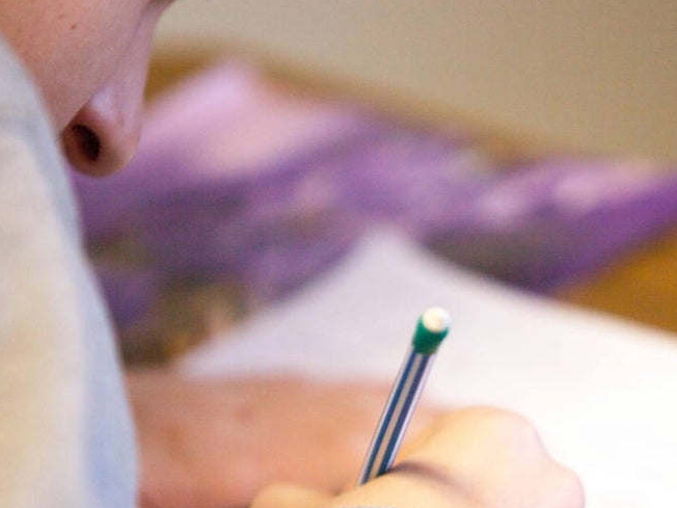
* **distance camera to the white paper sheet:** 751 millimetres
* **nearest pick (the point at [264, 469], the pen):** The pen
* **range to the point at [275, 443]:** 704 millimetres
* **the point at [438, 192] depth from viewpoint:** 928 millimetres
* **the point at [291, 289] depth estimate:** 842 millimetres
